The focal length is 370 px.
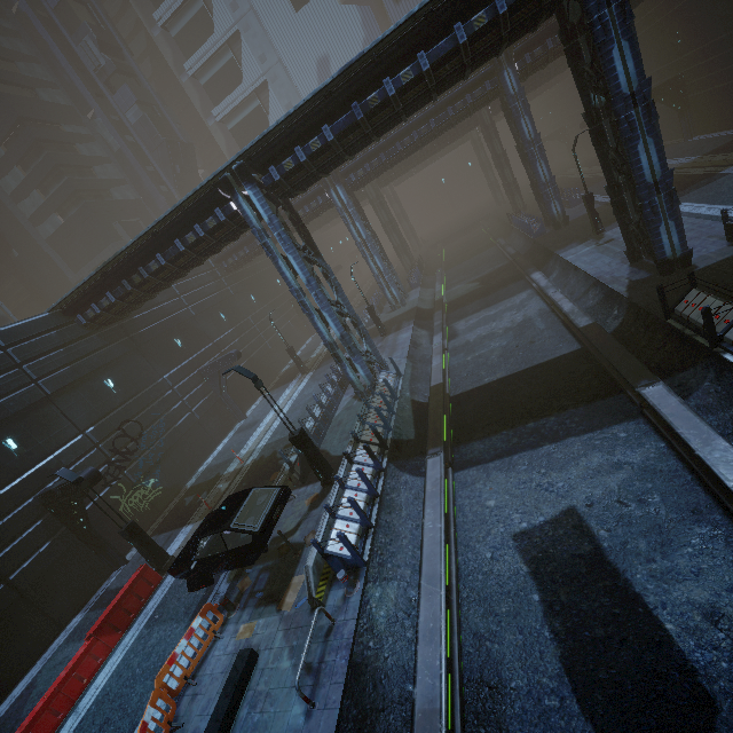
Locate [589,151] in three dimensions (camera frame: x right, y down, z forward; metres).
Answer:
(31.21, -30.08, 51.34)

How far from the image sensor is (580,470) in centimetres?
1014

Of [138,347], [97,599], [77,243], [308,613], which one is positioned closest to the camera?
[308,613]

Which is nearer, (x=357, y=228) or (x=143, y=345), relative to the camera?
(x=143, y=345)

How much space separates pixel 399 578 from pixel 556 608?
12.5 feet

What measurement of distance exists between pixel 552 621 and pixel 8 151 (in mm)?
61974

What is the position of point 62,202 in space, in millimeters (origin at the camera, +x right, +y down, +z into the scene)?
(-35080, -18960, 42281)

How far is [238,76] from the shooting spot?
48656 millimetres

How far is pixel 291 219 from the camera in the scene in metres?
18.2

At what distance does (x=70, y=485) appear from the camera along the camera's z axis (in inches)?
587

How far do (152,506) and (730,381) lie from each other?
24.9 m

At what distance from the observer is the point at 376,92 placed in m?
13.2

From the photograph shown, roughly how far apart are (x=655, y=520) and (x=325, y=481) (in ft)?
32.1

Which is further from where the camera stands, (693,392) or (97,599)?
(97,599)

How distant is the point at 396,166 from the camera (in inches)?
1596

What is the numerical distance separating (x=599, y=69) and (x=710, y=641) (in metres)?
17.8

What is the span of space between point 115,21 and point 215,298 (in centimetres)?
6596

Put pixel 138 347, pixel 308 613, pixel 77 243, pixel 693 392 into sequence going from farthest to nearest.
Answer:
pixel 77 243, pixel 138 347, pixel 693 392, pixel 308 613

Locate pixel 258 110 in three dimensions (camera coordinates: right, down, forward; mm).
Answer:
(-14775, -34944, 50031)

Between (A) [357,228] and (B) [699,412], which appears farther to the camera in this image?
(A) [357,228]

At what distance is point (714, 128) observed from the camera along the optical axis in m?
28.0

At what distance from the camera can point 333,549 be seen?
9.95 metres

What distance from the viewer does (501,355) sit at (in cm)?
1797
